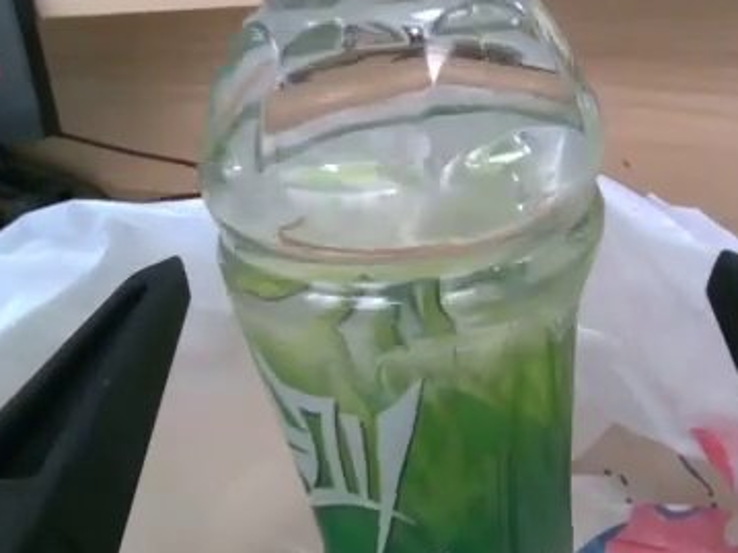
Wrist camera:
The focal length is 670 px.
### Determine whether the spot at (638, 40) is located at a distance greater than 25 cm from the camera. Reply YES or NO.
YES

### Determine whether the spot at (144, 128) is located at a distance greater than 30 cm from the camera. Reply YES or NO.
YES

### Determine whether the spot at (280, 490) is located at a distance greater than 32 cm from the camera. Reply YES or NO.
NO

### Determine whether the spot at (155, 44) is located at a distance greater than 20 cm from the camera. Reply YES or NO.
YES

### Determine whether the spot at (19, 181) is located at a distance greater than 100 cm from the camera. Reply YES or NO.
NO

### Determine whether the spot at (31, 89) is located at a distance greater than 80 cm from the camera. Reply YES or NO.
NO

